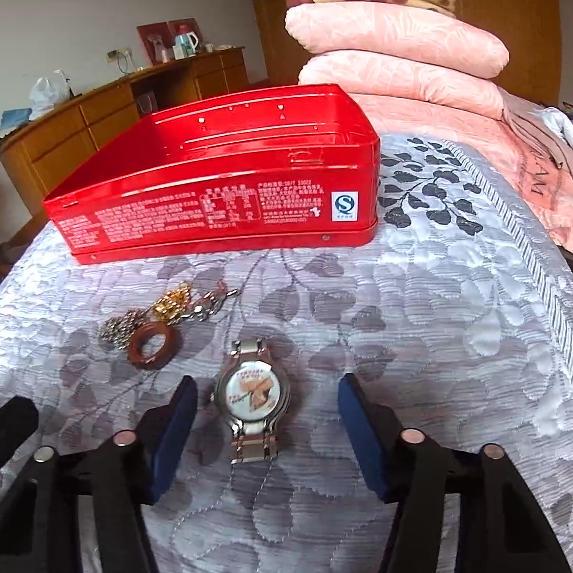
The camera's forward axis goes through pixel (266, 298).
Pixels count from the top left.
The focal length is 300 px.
(1) Suppose the camera sits at the origin with axes x right, y down, z forward. Where, in inches, is the silver wristwatch?
Solution: (-0.3, 1.4, 4.5)
